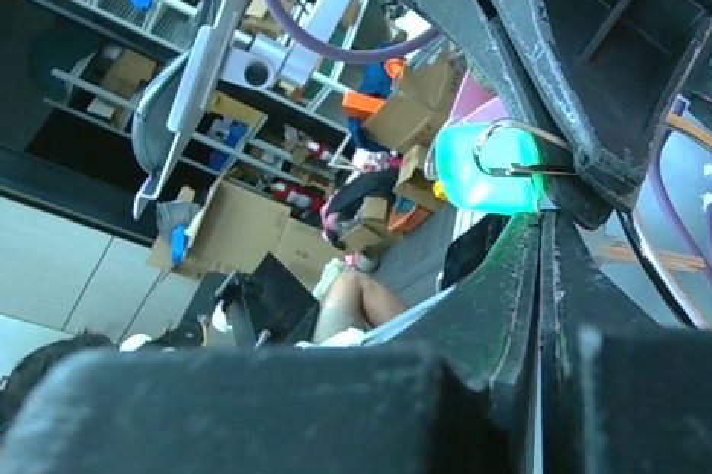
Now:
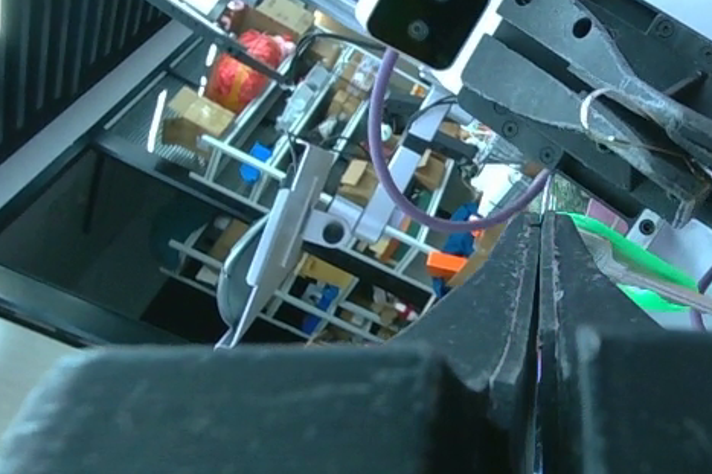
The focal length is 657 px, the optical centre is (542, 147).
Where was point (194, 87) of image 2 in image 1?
out of view
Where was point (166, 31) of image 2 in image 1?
out of view
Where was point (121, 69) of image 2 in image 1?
out of view
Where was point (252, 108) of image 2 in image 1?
out of view
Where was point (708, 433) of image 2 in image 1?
on the gripper
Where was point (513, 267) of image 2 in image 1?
on the gripper
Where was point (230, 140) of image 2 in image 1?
out of view
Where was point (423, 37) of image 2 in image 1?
moved
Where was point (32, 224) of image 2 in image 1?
out of view
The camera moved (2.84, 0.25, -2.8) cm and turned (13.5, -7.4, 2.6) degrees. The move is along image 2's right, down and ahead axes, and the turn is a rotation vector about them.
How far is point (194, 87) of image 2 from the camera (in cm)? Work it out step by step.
Match in image 1: out of view, so can't triangulate
Depth by eye: about 468.1 cm
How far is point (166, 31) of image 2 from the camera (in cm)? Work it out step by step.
Match in image 1: out of view, so can't triangulate
Depth by eye: about 473.7 cm
